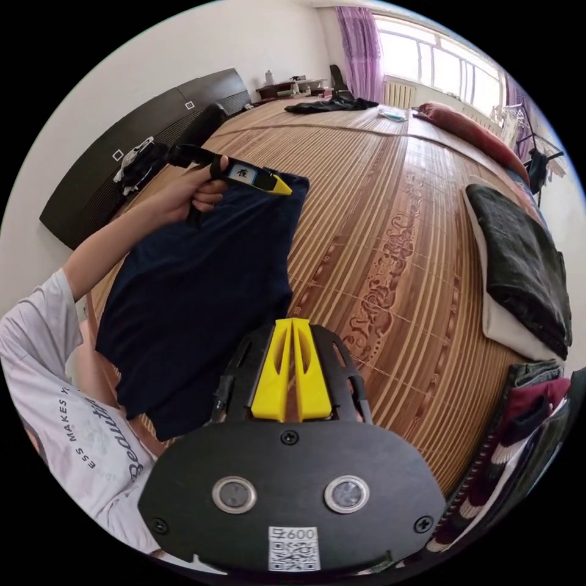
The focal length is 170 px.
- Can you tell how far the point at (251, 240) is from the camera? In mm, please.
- 393 millimeters
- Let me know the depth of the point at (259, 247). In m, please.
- 0.380 meters
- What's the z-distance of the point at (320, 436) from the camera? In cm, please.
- 4.4 centimeters
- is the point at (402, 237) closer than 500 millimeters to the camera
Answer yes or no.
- yes
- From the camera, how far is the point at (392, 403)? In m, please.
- 0.197 meters
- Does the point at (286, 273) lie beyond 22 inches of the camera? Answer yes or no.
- no
